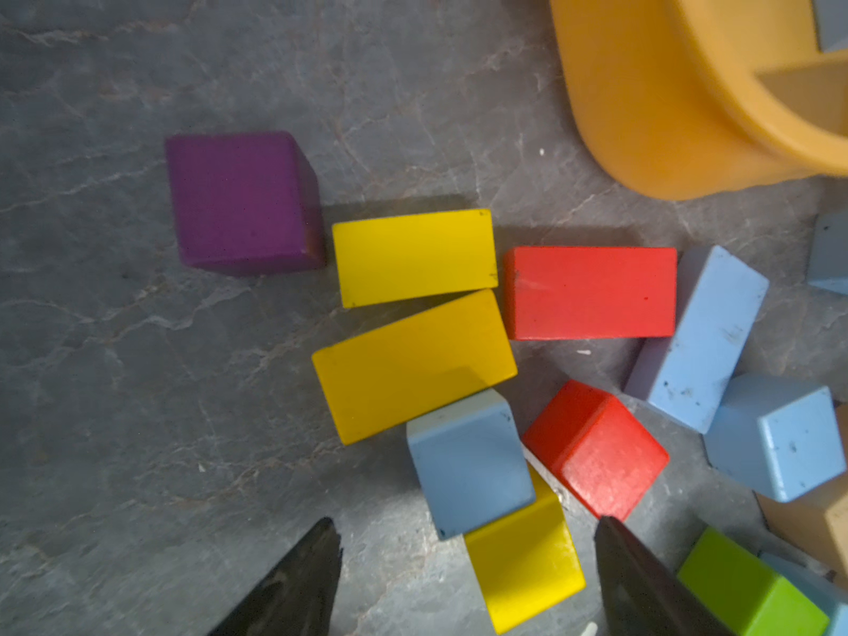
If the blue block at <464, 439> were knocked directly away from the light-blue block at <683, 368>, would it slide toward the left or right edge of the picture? left
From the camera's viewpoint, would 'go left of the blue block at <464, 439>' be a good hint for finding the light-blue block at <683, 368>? no
